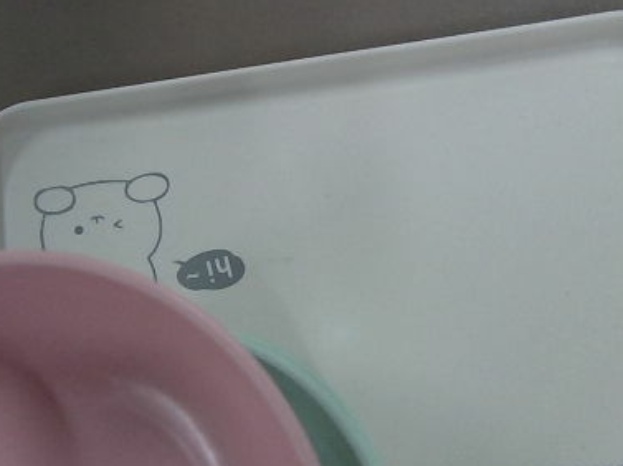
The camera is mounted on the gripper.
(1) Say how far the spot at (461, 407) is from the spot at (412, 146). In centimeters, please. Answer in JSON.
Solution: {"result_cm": 10.2}
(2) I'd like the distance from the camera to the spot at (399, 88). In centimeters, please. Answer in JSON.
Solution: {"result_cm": 31.2}
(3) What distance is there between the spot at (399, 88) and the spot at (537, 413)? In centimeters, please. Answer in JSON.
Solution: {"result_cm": 13.6}
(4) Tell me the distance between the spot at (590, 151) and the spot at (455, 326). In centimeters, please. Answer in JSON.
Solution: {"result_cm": 8.6}
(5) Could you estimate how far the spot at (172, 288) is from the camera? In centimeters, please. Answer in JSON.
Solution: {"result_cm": 31.5}
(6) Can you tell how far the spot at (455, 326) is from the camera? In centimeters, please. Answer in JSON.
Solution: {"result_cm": 30.3}
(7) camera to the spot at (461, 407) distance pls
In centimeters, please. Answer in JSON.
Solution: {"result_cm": 30.0}
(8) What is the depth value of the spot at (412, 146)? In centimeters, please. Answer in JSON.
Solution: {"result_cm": 31.0}
